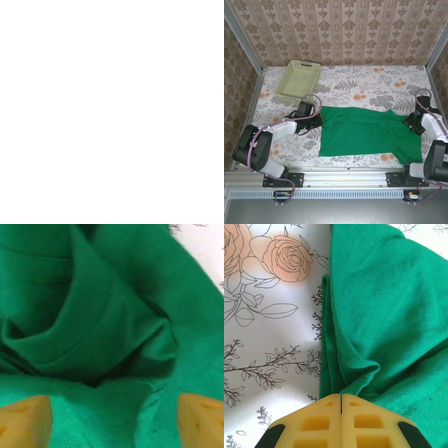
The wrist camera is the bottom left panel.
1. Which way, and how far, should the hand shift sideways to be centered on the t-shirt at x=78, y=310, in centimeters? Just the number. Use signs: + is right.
-1.4
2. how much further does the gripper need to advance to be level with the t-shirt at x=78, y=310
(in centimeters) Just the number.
2.0
